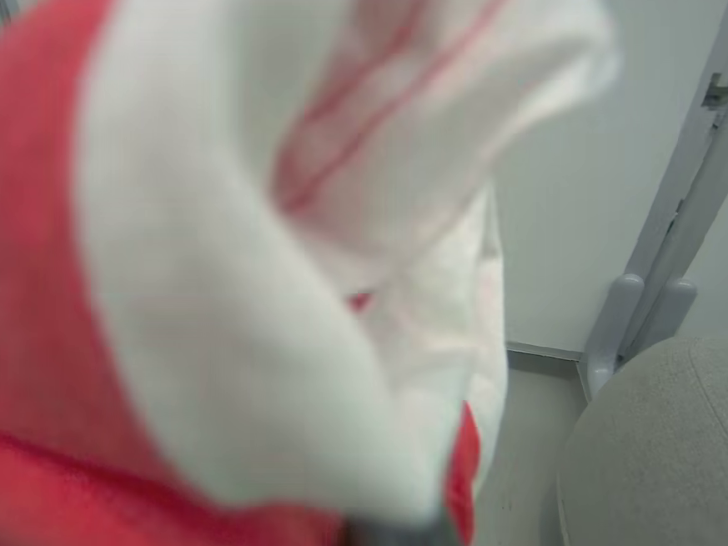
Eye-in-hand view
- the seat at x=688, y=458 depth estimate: 301 mm
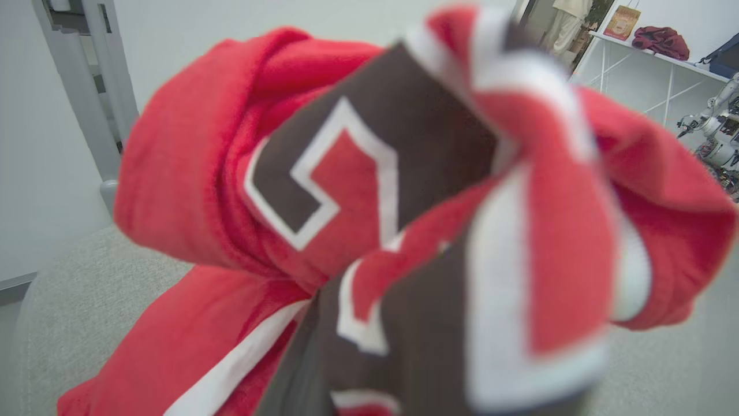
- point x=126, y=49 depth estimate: 375 mm
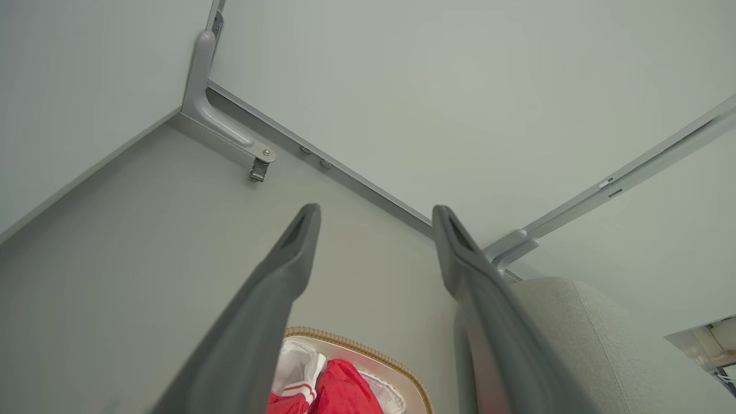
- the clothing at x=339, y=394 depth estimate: 387 mm
